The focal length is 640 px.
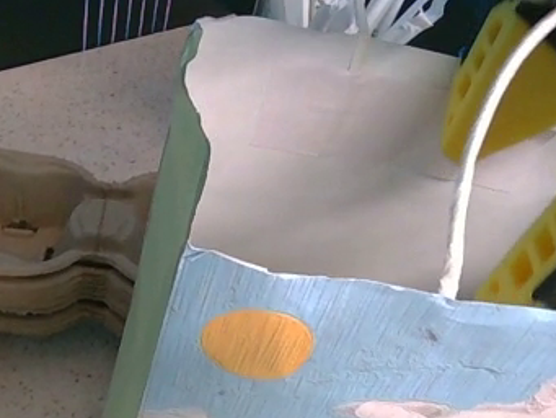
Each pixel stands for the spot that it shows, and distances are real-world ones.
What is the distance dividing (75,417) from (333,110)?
0.841ft

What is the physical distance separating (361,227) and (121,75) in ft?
1.472

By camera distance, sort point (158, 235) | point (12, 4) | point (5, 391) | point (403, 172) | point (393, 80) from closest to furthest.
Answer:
point (158, 235)
point (393, 80)
point (403, 172)
point (5, 391)
point (12, 4)

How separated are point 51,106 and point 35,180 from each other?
0.212m

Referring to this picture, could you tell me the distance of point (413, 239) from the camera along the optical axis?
0.283 metres

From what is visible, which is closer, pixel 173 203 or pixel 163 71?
pixel 173 203

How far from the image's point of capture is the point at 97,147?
0.570 meters

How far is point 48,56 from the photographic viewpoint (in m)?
0.643

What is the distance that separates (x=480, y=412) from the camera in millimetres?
192

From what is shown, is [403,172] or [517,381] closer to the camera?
[517,381]

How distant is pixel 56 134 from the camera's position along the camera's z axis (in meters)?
0.567

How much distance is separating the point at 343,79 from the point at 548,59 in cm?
7.3

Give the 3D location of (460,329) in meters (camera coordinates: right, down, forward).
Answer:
(0.047, 0.031, 0.162)

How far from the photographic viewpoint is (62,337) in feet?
1.380

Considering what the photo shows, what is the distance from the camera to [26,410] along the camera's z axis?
0.377 m

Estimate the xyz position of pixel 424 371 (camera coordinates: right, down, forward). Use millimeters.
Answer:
(41, 46, 175)

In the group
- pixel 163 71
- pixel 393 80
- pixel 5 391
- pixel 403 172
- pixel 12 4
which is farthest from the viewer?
pixel 163 71

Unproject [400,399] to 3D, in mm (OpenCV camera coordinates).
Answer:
(36, 56, 184)

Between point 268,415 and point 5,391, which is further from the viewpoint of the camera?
point 5,391

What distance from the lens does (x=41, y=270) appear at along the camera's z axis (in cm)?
34.1

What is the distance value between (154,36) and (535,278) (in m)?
0.632

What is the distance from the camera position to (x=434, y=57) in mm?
257

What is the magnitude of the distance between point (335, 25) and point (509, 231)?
0.727ft
